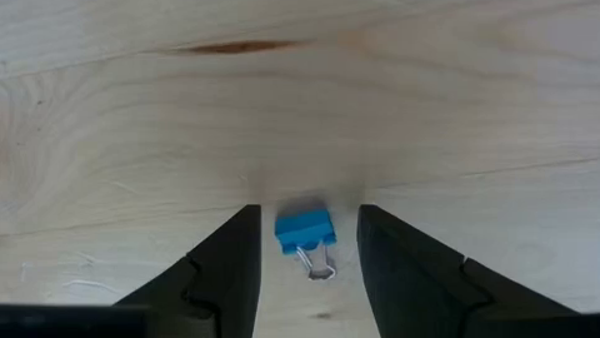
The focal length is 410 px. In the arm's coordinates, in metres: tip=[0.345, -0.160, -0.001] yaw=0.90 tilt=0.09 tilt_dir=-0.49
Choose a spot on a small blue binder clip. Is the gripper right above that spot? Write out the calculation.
Small blue binder clip: at (303, 229)
Going straight down, the gripper lands at: (297, 212)
Offset right in the picture ≈ 0.001 m
Offset up in the picture ≈ -0.004 m
Picture right, in the arm's axes = (cos(yaw), sin(yaw)) = (cos(0.90), sin(0.90)) = (0.622, 0.783)
Picture up, in the arm's axes = (-sin(yaw), cos(yaw)) = (-0.783, 0.622)
Move = offset right · picture right + offset up · picture up = 0.001 · (0.622, 0.783) + (-0.004) · (-0.783, 0.622) = (0.004, -0.002) m
Target = tip + move = (0.345, -0.160) + (0.004, -0.002) = (0.349, -0.162) m
Length of the move = √(0.004² + (-0.002)²) = 0.004 m
Lined up (within 0.02 m)? 0.004 < 0.02, so yes
